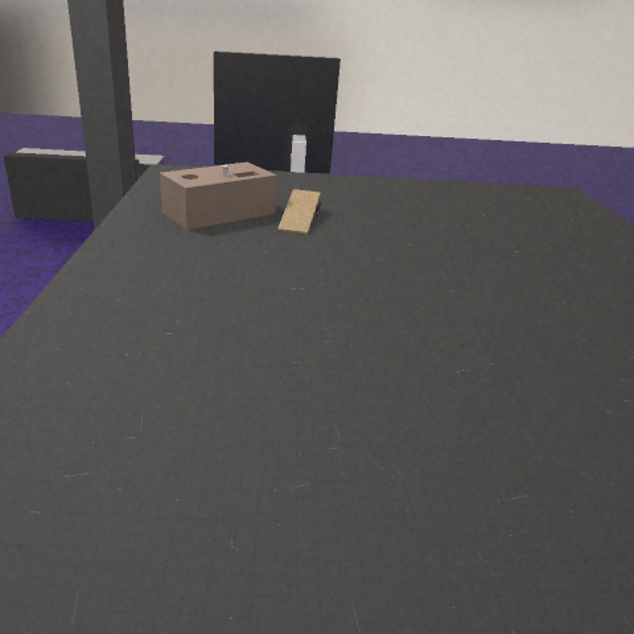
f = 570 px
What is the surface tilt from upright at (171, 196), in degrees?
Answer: 0
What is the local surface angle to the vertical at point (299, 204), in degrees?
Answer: 77
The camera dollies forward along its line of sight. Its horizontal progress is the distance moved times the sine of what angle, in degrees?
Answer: 61
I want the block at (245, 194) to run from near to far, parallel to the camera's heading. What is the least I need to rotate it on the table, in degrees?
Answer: 49
